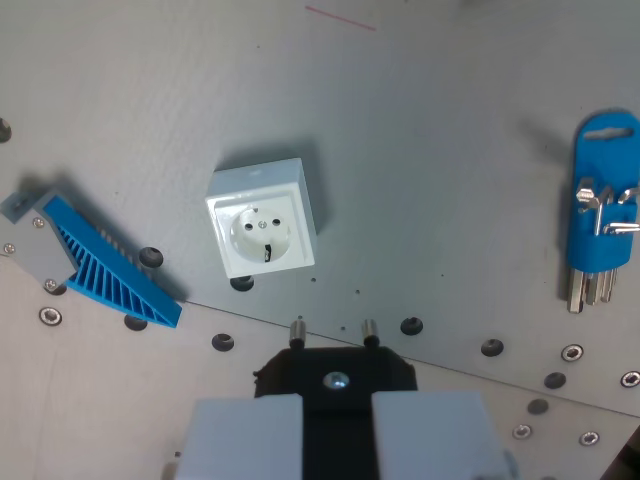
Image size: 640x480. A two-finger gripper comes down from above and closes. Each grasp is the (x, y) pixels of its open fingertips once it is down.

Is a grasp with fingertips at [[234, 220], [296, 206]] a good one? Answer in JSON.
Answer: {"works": false, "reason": "too_narrow"}

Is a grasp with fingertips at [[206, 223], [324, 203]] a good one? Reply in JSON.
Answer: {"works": true}

